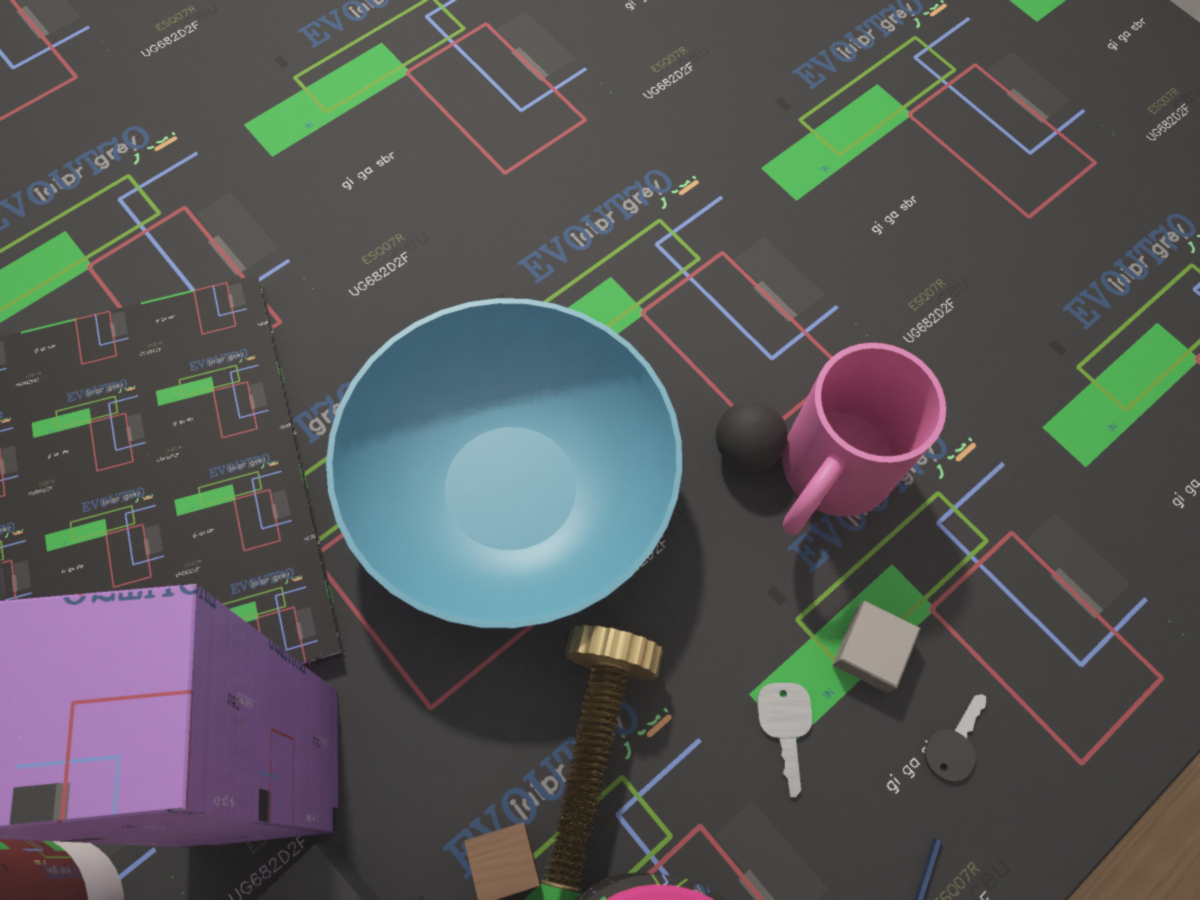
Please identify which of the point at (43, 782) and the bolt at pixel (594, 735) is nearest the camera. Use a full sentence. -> Between the point at (43, 782) and the bolt at pixel (594, 735), the one more in the foreground is the point at (43, 782).
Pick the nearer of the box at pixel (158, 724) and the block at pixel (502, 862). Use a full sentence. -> Looking at the box at pixel (158, 724) and the block at pixel (502, 862), the camera sits closer to the box.
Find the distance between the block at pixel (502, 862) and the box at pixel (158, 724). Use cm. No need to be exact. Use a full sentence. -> Measured point to point, the block at pixel (502, 862) and the box at pixel (158, 724) are 22 centimeters apart.
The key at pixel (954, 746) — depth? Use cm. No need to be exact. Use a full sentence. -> The key at pixel (954, 746) appears at a camera distance of 53 centimeters.
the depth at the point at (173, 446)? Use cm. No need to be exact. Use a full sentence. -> The distance from the camera to the point at (173, 446) is 56 centimeters.
